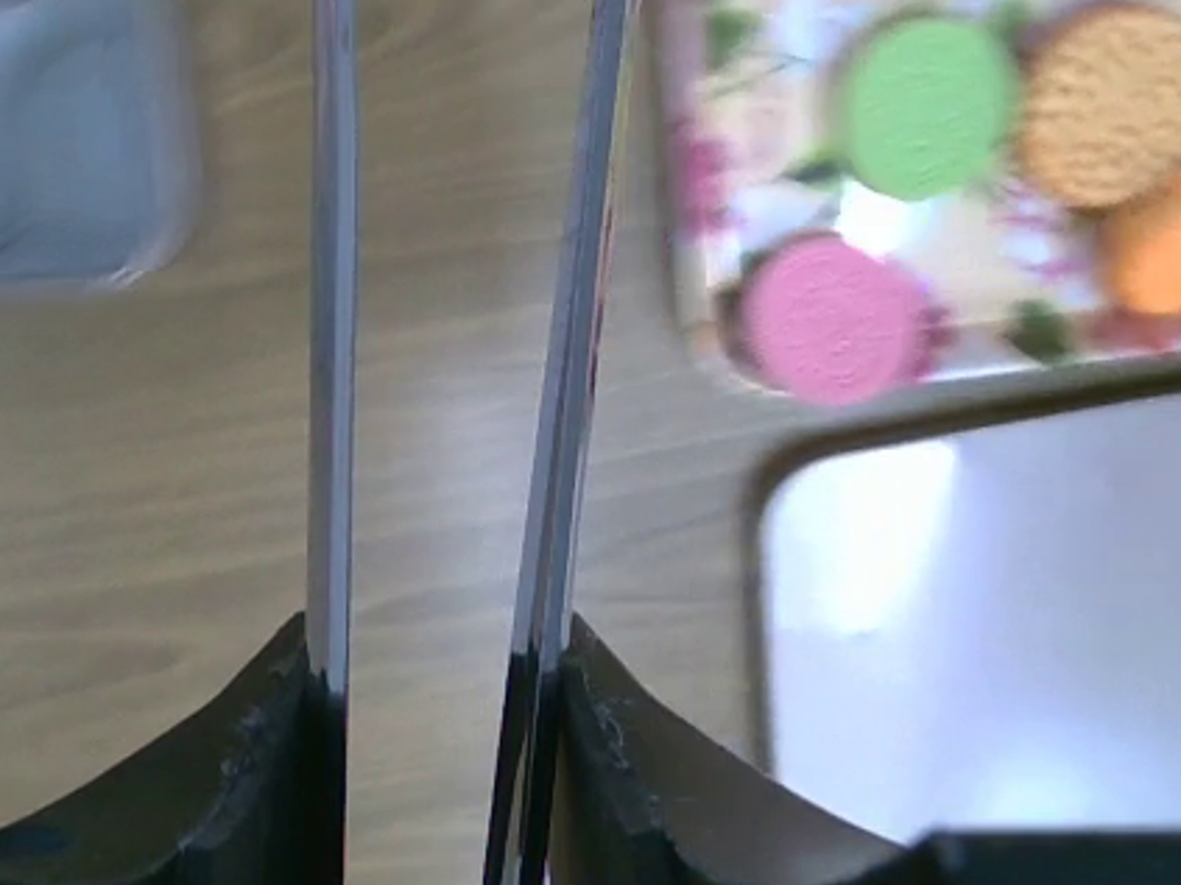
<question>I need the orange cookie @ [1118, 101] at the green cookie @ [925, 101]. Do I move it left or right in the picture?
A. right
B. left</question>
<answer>B. left</answer>
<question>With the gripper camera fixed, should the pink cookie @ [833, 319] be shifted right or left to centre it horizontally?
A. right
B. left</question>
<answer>B. left</answer>
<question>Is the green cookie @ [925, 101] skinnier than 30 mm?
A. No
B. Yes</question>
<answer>A. No</answer>
